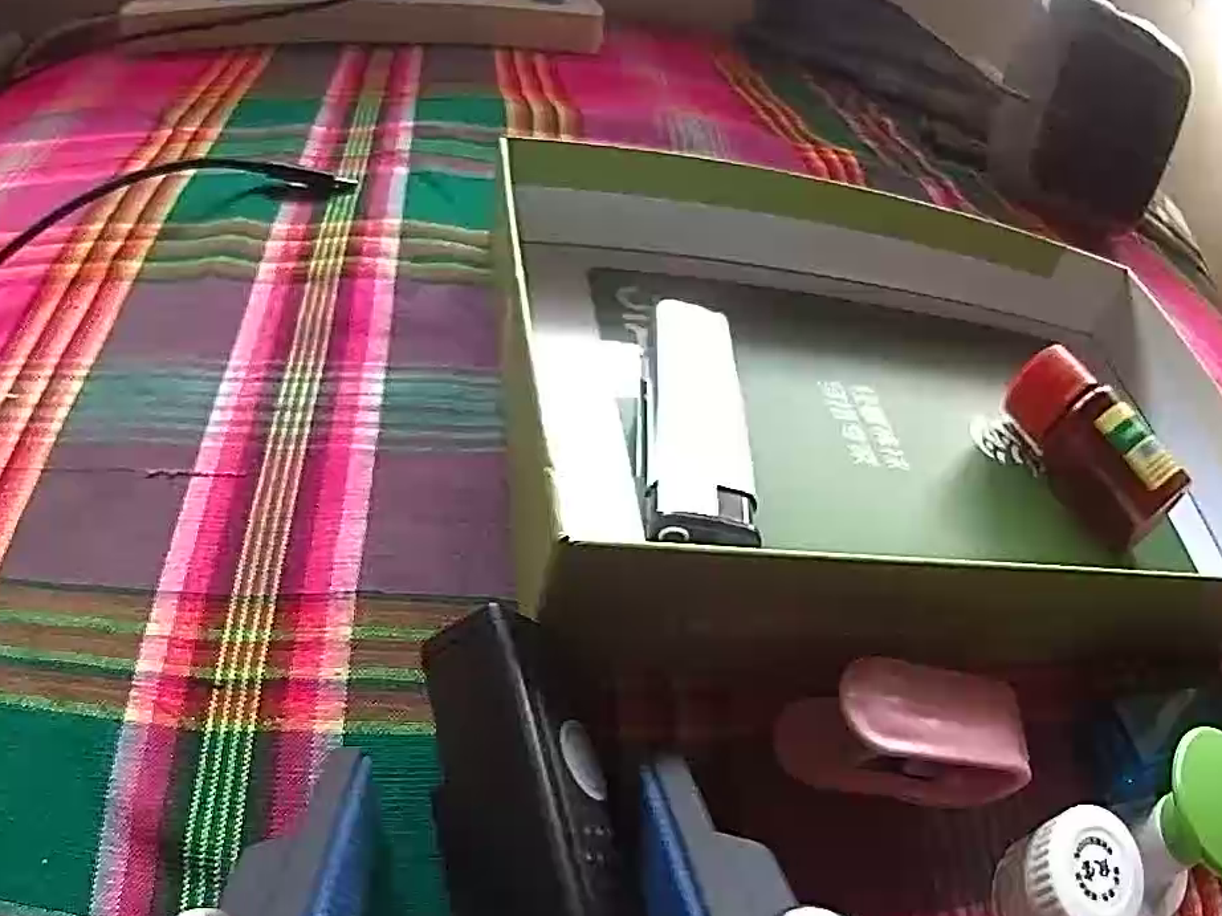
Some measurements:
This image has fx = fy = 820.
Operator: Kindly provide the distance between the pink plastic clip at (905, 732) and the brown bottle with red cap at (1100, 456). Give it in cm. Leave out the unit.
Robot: 12
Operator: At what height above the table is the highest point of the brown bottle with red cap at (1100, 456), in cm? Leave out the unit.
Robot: 3
